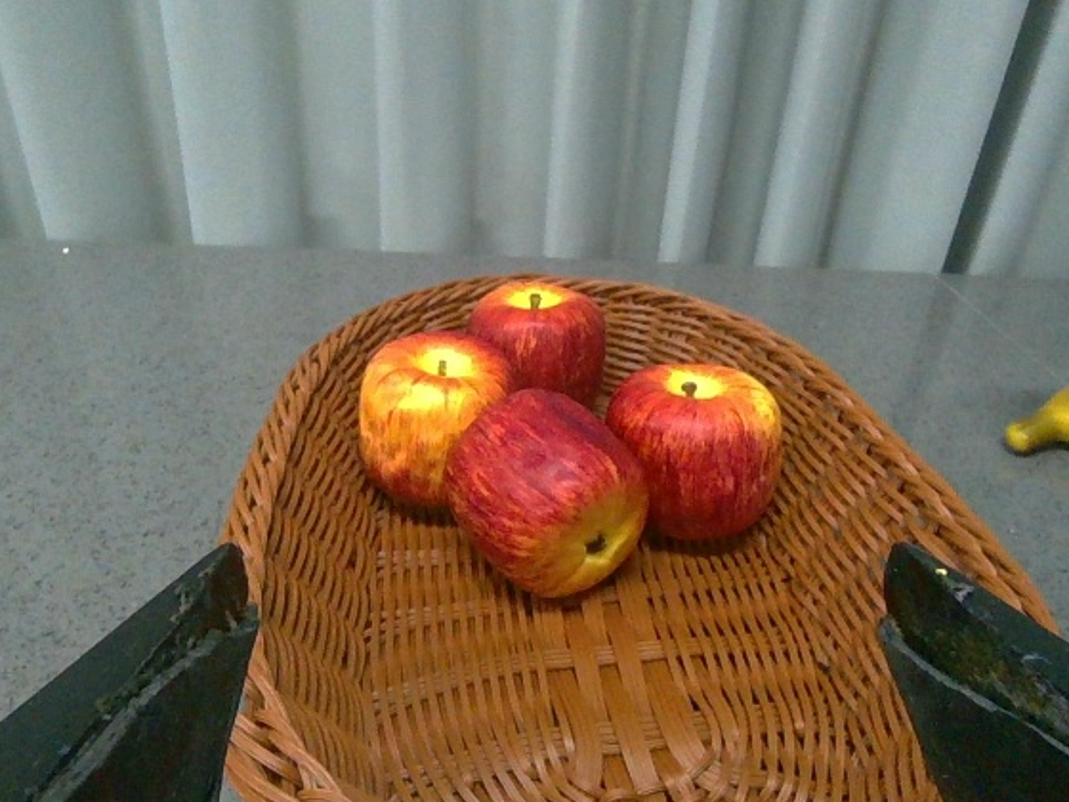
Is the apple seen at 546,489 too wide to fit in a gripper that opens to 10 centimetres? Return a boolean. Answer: False
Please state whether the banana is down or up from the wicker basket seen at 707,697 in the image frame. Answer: Up.
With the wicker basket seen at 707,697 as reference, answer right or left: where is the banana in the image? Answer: Right.
